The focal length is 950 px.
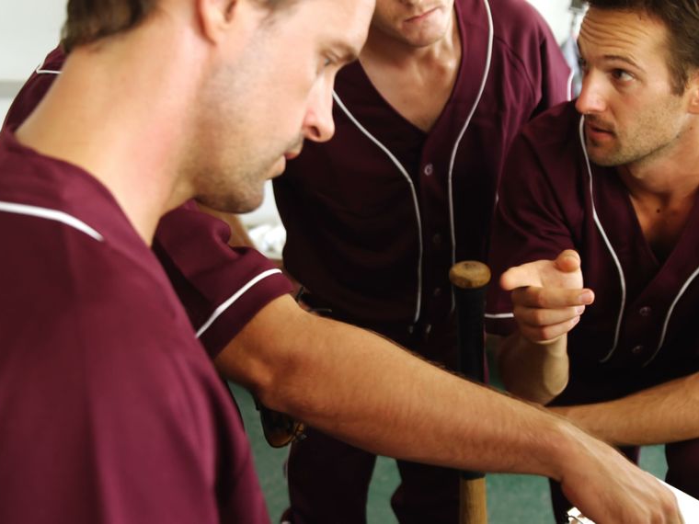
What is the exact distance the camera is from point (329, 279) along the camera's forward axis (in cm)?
185

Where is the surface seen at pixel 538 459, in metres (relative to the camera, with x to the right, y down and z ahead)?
(0.23, 0.24, 1.15)

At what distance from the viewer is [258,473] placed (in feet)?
8.29

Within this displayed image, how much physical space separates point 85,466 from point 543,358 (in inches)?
38.5

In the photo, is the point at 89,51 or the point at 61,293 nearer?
the point at 61,293

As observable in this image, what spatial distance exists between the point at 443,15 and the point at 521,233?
0.39 metres

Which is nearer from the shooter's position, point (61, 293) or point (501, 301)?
point (61, 293)

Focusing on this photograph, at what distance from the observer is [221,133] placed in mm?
884

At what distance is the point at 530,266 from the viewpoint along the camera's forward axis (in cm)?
145

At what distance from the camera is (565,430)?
45.6 inches

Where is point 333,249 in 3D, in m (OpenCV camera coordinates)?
(-0.03, -0.02, 1.82)

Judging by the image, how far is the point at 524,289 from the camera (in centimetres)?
142

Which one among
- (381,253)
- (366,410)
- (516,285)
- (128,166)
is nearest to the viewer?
(128,166)

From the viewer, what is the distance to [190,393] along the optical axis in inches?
29.8

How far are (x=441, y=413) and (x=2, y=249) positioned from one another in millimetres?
601

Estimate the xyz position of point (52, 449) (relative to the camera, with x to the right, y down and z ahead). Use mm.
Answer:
(-208, 131, 674)

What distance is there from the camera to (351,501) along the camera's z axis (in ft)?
6.55

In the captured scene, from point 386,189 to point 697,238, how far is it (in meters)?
0.55

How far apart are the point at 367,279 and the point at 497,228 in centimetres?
31

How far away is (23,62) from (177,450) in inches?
122

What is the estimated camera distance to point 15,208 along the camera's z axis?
2.46ft

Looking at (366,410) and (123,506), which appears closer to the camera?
(123,506)

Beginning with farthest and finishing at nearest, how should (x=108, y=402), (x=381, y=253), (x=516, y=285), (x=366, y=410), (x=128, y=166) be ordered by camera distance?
(x=381, y=253), (x=516, y=285), (x=366, y=410), (x=128, y=166), (x=108, y=402)
